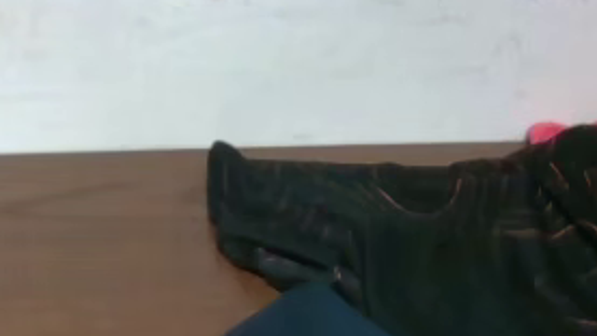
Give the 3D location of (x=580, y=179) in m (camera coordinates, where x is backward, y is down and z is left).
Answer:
(-0.484, 0.010, -0.189)

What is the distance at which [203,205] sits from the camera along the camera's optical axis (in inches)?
20.13

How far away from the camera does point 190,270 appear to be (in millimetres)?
433

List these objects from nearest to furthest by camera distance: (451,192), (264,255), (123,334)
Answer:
(123,334), (264,255), (451,192)

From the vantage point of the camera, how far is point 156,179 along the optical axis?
1.791 ft

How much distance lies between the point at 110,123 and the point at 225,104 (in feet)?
0.317

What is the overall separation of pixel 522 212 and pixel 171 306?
0.242 metres

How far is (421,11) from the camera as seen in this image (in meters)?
0.573

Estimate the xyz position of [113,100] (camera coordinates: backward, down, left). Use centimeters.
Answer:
(-57.4, -5.4, 15.2)

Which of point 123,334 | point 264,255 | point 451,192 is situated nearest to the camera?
point 123,334

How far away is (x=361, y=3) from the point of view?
0.564 m

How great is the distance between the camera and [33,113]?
22.44 inches

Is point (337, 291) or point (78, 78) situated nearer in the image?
point (337, 291)

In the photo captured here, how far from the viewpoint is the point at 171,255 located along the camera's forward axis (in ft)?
1.468

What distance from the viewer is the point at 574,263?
0.414 meters

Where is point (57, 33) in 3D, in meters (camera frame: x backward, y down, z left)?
(-0.546, -0.103, 0.188)

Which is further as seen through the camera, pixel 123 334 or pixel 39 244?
pixel 39 244

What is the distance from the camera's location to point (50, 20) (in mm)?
542

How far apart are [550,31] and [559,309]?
11.36 inches

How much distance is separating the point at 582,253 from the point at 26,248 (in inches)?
13.69

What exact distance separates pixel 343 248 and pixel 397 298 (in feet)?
0.192

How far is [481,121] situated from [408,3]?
124 millimetres

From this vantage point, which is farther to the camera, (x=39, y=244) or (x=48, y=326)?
(x=39, y=244)
